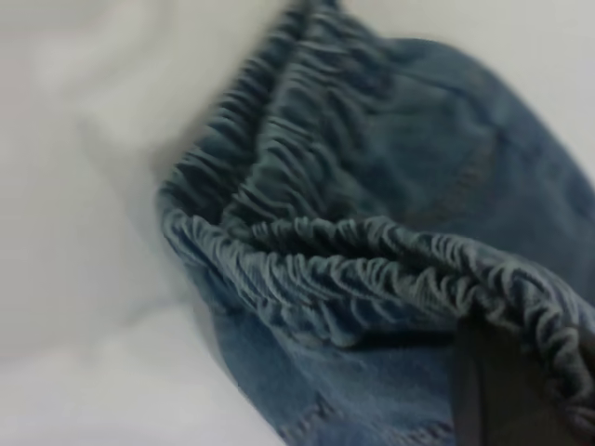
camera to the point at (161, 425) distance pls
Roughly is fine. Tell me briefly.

Along the camera's viewing axis, the point at (161, 425) is 8 in out.

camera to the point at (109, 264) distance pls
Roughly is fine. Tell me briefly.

Along the camera's viewing axis, the point at (109, 264) is 7 in out.

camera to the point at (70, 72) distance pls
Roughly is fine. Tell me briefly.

Along the camera's viewing axis, the point at (70, 72) is 6 in out.

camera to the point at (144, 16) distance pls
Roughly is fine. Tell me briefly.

Along the camera's viewing axis, the point at (144, 16) is 7 in out.

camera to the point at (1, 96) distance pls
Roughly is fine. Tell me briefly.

Along the camera's viewing axis, the point at (1, 96) is 6 in out.

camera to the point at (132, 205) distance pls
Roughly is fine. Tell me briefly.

Along the camera's viewing axis, the point at (132, 205) is 7 in out.

